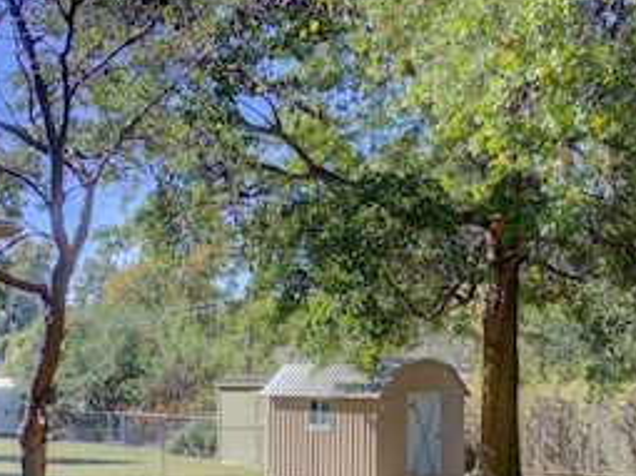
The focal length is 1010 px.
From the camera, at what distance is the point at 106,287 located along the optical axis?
39.8 m

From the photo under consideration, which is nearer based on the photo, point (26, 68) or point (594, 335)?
point (26, 68)

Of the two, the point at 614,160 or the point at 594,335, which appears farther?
the point at 594,335

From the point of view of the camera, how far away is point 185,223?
15.3 metres

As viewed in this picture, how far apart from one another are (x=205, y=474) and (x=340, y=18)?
13352 millimetres

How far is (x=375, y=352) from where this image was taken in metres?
15.5

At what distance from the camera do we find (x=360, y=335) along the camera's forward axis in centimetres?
1498

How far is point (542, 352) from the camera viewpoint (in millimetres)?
32724

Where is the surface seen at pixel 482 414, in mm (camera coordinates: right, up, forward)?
(2743, -2995, 17134)

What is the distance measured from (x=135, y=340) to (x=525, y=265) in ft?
74.7

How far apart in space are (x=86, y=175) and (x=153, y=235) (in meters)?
7.13

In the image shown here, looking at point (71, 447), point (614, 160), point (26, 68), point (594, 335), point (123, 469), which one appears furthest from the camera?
point (71, 447)

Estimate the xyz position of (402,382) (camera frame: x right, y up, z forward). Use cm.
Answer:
(166, -288, 2007)

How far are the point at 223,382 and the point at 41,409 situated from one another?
56.5 ft

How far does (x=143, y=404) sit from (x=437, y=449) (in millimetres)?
17529

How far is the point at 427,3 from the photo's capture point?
32.3 feet

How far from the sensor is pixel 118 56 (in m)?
9.02

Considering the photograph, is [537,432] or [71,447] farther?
[71,447]

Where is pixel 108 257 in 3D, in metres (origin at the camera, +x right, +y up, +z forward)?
(-4.04, -0.38, 19.16)

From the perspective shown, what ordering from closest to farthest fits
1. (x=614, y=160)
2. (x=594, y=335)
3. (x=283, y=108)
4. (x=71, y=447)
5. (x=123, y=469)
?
(x=614, y=160) → (x=283, y=108) → (x=594, y=335) → (x=123, y=469) → (x=71, y=447)

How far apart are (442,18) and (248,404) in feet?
55.9

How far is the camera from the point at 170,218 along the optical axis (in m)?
15.0

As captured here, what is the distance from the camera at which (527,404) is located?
23744mm
